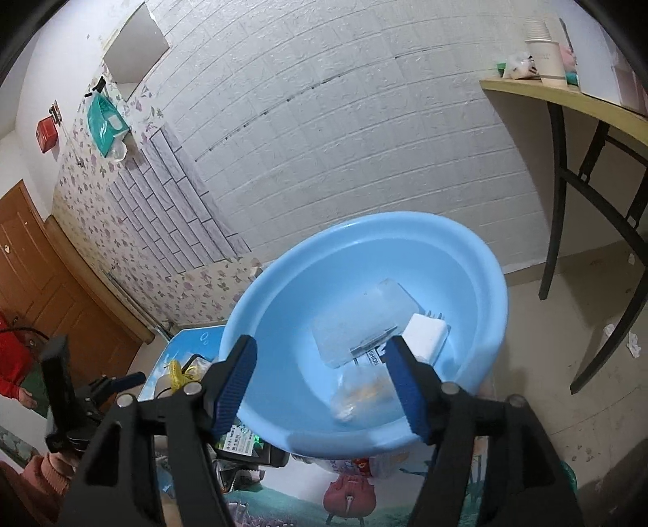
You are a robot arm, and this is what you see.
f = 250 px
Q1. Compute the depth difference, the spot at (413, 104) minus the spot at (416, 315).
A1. ~9.7 inches.

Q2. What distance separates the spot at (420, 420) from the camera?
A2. ~2.7 inches.

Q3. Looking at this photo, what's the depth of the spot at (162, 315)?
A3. ~59.6 inches.

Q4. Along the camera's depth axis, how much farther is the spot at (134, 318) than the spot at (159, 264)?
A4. ~22.0 inches.

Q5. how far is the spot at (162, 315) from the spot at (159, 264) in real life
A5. ~24.0 inches.

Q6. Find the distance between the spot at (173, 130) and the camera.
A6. ~24.4 inches.

